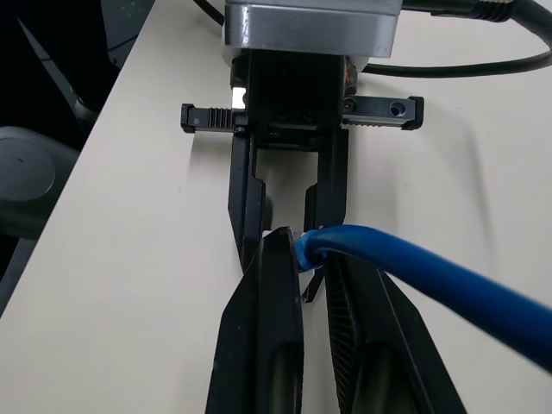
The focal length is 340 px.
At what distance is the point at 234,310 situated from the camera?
6.8 centimetres

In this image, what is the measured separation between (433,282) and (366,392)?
2.8 cm

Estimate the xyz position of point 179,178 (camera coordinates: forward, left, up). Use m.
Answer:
(0.177, 0.048, 0.015)

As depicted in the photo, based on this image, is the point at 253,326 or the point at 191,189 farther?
the point at 191,189

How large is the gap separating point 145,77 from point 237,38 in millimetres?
130

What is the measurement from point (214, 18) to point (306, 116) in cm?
12.6

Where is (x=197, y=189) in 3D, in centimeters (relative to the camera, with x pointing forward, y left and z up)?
(17.6, 3.8, 0.9)

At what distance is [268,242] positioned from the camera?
3.28 inches

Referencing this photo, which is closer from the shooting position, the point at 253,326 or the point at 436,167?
the point at 253,326

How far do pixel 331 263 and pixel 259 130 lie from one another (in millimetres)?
75

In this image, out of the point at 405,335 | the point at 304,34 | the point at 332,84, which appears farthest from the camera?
the point at 332,84

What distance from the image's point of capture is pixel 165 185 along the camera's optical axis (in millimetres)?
176

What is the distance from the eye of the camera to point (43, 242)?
0.547 feet

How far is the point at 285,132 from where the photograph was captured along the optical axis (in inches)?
5.28

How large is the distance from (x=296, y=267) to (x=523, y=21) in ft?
0.350

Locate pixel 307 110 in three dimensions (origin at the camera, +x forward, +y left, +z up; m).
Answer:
(0.124, -0.013, 0.035)

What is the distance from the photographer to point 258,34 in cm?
8.8

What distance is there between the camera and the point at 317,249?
0.079m

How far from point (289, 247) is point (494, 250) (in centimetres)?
15.2

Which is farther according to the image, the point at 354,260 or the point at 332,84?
the point at 332,84

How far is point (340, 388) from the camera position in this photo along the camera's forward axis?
73 mm

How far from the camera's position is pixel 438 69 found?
0.596 feet

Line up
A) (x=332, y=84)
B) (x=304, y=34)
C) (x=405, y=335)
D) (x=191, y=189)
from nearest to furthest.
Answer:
(x=405, y=335) < (x=304, y=34) < (x=332, y=84) < (x=191, y=189)
